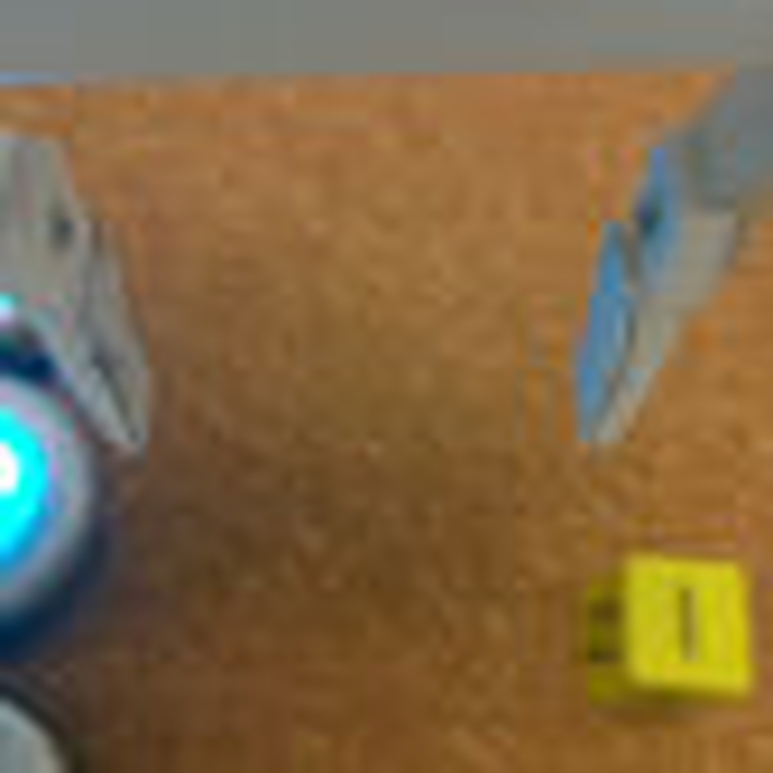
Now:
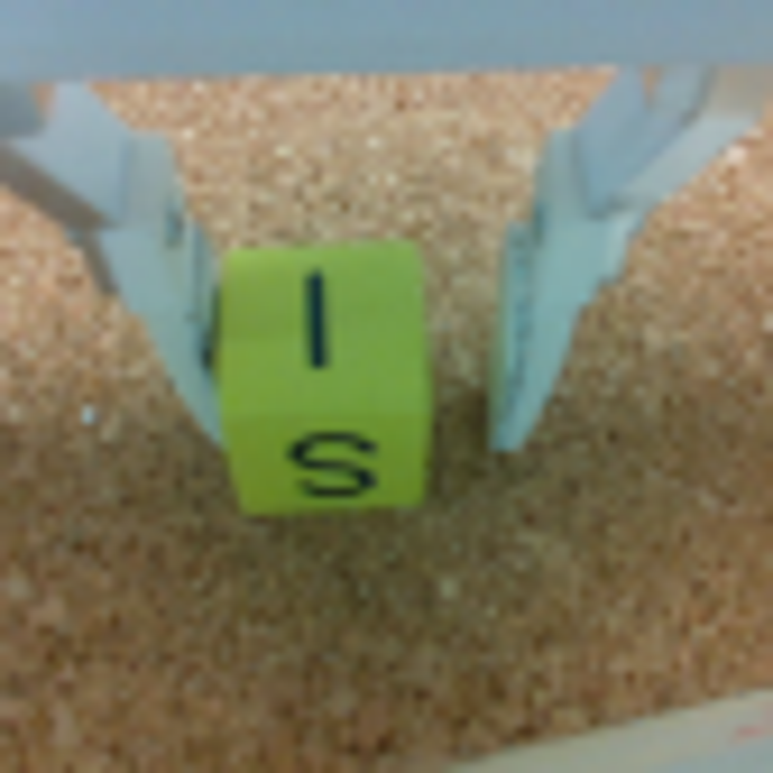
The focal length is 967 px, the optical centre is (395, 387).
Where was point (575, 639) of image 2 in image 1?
out of view
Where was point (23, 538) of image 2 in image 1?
[469, 709]
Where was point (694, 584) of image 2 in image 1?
out of view
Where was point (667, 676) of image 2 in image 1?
out of view
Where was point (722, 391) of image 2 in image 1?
out of view
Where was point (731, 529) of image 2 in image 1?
out of view
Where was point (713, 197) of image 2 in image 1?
out of view
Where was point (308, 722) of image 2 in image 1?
out of view
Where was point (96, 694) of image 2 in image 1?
out of view
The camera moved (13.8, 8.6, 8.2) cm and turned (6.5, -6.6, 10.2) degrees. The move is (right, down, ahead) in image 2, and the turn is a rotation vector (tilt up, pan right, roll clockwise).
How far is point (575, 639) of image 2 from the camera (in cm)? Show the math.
Match in image 1: out of view, so can't triangulate
Depth by eye ≈ 16.7 cm
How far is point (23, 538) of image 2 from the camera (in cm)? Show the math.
Match in image 1: (469, 709)
Lens distortion: small
Corrected for the turn = (469, 709) rotated by (-6.5, 6.6, -10.2) degrees = (658, 813)
Parallax in x = 658 - 23 = 635 px
Pixels from centre = 658 - 395 = 263 px
Depth = (focal length × move right - pixels from centre × move ahead) / parallax = (967 × 13.8 - 263 × 8.2) / 635 = (13344.6 - 2156.6) / 635 = 11188 / 635 = 17.6 cm
